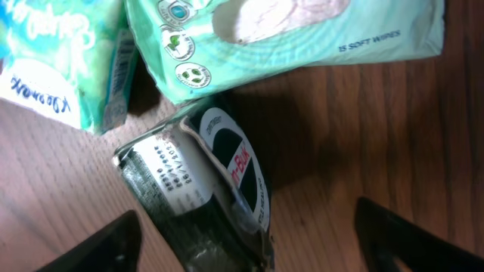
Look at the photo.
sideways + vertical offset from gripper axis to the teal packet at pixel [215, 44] left 0.8 cm, then up 6.4 cm
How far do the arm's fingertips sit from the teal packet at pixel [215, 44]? 6.7 cm
